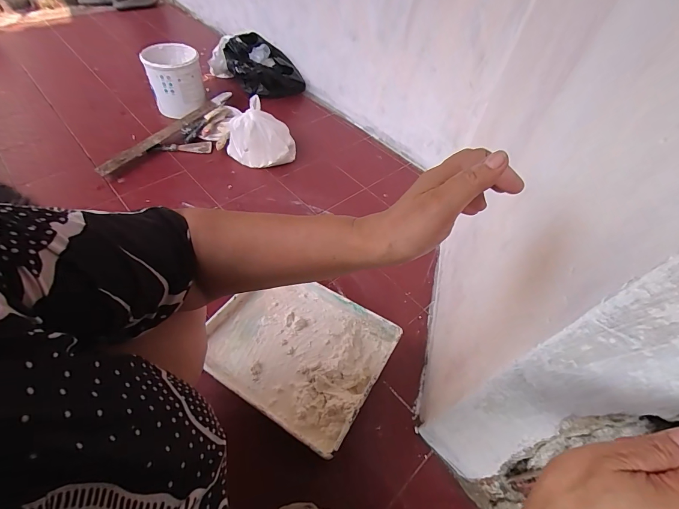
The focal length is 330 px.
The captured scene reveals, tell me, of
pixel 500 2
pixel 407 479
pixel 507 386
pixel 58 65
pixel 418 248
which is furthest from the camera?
pixel 58 65

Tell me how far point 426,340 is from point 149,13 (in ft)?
5.883

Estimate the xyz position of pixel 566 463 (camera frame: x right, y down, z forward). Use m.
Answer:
(0.165, 0.152, 0.244)

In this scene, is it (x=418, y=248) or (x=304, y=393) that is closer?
(x=418, y=248)

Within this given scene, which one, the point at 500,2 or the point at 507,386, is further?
the point at 500,2

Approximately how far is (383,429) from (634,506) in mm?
482

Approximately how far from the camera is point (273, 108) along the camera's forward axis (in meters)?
1.172

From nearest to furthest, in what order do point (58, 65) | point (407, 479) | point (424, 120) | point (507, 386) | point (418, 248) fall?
point (418, 248)
point (507, 386)
point (407, 479)
point (424, 120)
point (58, 65)

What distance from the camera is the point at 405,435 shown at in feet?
2.109

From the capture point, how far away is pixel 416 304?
0.820m

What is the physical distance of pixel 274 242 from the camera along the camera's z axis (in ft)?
0.973

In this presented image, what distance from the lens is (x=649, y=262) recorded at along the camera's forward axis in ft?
0.759

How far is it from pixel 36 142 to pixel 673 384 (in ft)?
4.717

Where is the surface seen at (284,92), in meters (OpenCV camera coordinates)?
(-0.207, -0.611, 1.264)

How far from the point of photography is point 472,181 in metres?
0.229

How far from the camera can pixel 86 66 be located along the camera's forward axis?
1.234 meters

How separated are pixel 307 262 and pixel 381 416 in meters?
0.494

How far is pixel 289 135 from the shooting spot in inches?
41.97

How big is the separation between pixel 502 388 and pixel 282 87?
1214mm

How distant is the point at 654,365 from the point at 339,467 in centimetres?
54.1

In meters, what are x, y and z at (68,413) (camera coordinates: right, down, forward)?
(-0.157, 0.093, 0.194)

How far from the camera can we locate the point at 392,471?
61.2 cm
